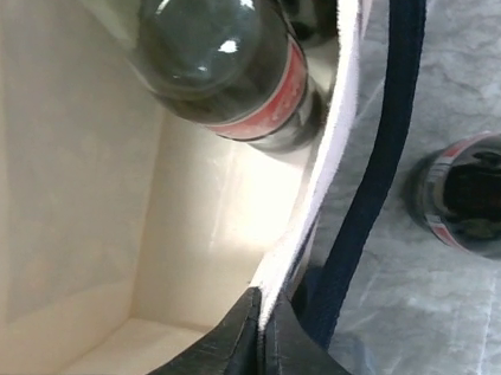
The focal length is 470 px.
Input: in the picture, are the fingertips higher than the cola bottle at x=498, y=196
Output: no
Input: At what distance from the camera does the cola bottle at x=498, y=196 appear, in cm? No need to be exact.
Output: 16 centimeters
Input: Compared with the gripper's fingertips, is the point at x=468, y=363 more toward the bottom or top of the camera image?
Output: bottom
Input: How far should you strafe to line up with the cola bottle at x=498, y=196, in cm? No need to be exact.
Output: 8 centimeters to the right
